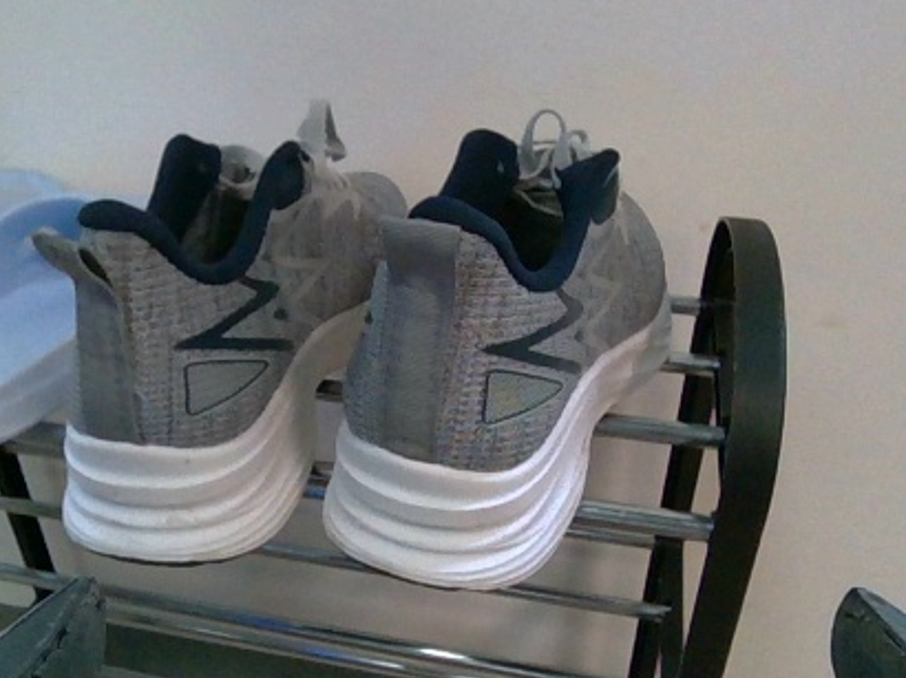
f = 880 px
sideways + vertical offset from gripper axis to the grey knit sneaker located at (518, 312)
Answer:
right by 0.027 m; down by 0.035 m
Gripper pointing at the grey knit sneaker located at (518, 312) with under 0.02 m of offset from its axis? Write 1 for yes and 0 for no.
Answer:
0
